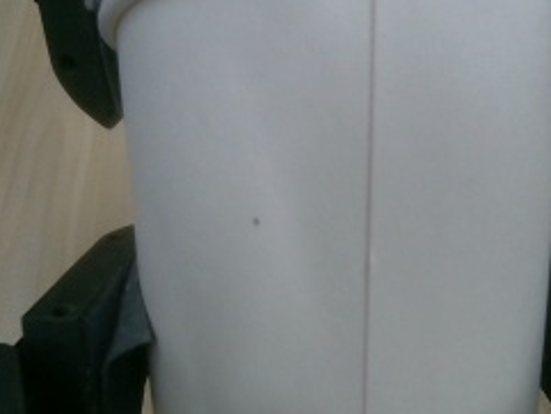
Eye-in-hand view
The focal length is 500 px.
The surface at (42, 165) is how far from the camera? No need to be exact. The surface at (42, 165) has a depth from the camera of 18 centimeters.
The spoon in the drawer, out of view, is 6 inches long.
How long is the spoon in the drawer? 6 inches
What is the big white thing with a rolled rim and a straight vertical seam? It looks like a paper cup.
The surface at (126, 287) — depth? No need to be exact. In this image, the depth of the surface at (126, 287) is roughly 7 centimeters.
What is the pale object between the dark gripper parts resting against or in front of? It is in front of a light wood-grain surface.
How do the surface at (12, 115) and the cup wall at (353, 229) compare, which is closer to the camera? Comparing the surface at (12, 115) and the cup wall at (353, 229), the smaller distance from the camera belongs to the cup wall at (353, 229).
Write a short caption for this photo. Close-up of a white cup by a robot gripper
